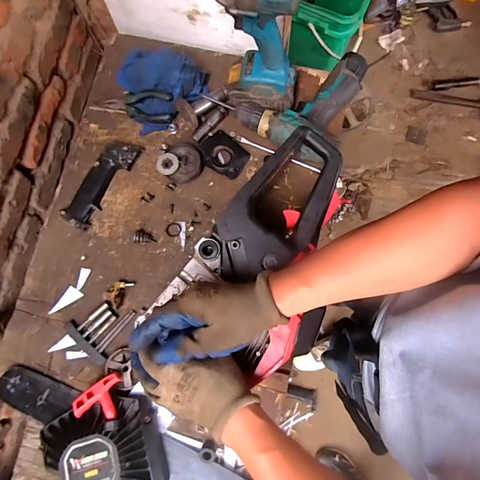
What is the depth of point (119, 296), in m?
0.56
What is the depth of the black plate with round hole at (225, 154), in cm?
60.7
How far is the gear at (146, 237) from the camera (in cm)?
58.2
